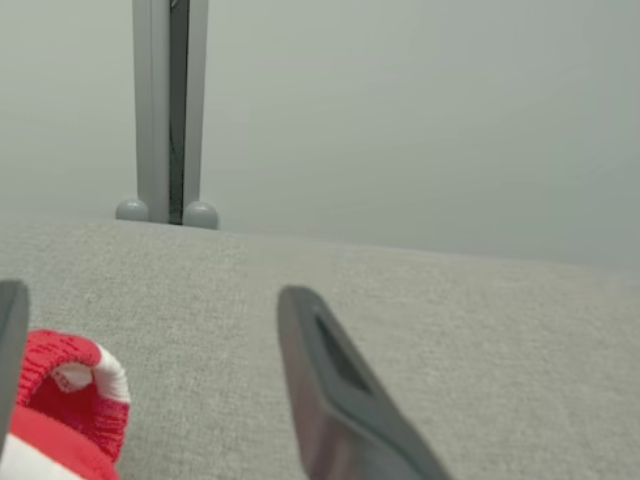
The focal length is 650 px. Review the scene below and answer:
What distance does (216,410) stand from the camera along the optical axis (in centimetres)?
25.0

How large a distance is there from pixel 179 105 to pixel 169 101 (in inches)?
0.48

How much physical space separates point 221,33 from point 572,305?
414mm

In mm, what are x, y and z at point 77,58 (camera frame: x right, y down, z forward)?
(-245, -189, 627)

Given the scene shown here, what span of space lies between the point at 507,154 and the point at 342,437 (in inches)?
25.24

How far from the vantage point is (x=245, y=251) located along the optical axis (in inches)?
15.10

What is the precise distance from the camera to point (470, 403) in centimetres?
28.0

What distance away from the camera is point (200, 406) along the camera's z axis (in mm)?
250

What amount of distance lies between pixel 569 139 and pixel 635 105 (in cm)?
5.9

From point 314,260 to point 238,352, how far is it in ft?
0.368

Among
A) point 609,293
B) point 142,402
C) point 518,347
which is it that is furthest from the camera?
point 609,293

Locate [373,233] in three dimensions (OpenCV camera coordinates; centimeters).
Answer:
(5.4, -0.7, 72.4)

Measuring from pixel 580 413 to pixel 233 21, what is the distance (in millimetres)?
478

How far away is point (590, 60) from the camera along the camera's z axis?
0.654 meters

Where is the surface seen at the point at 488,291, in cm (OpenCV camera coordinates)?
(8.8, 2.8, 37.8)

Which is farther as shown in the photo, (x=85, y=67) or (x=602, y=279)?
(x=85, y=67)

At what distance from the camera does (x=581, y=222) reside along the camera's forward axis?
2.374ft

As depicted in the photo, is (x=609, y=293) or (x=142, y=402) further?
(x=609, y=293)

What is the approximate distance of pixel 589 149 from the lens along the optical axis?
0.691 meters

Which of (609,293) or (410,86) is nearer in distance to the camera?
(609,293)

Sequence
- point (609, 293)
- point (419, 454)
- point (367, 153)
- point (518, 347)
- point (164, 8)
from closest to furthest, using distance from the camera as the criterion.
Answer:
point (419, 454) < point (518, 347) < point (609, 293) < point (164, 8) < point (367, 153)

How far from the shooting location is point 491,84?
66.1 centimetres

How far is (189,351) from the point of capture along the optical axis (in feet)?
0.922
